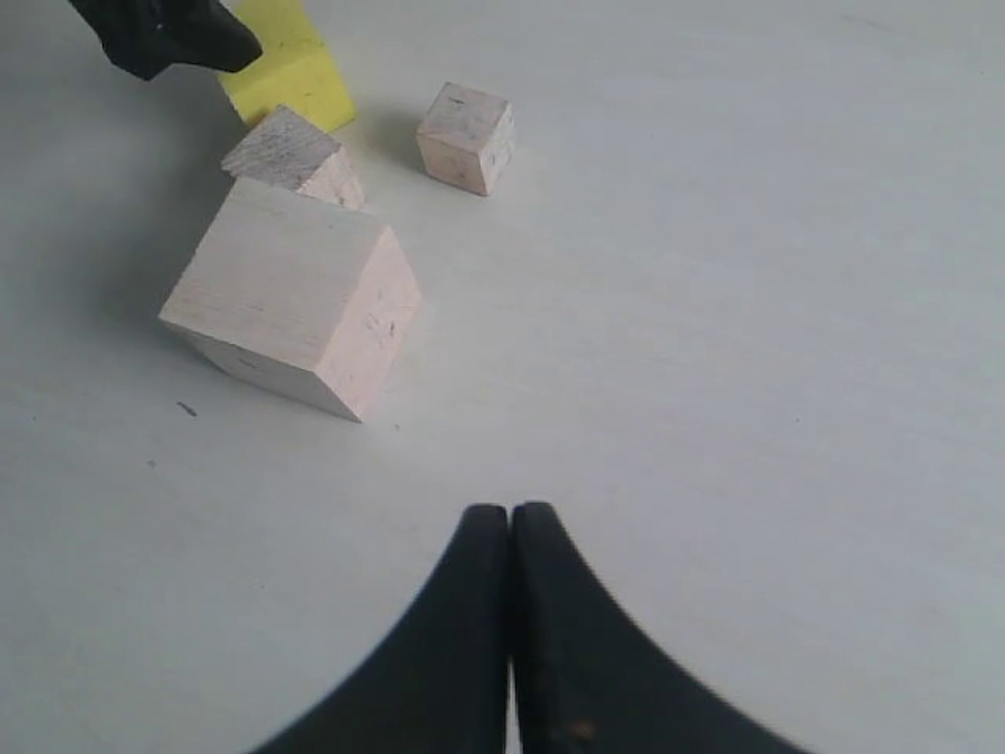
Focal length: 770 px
Q: How broad is the smallest bare wood cube near (465,132) (centimeters)? Reply in plain English.
A: Just about 5.4 centimeters.
Q: Which lies at a shorter distance from the camera: the smallest bare wood cube near (465,132) or the large pale wood cube near (299,297)? Reply in plain English.
A: The large pale wood cube.
Q: Can you tell how far the yellow cube near (294,74) is from the camera (centimeters)? Reply in plain English.
A: Close to 43.0 centimeters.
Q: Edge to edge, how wide is the large pale wood cube near (299,297) (centimeters)? Reply in plain English.
A: About 10.8 centimeters, judging by the image.
Q: What distance is the smaller bare wood cube near (288,153) from the camera at (centimeters)? Reply in plain English.
A: It's roughly 40.3 centimeters from the lens.
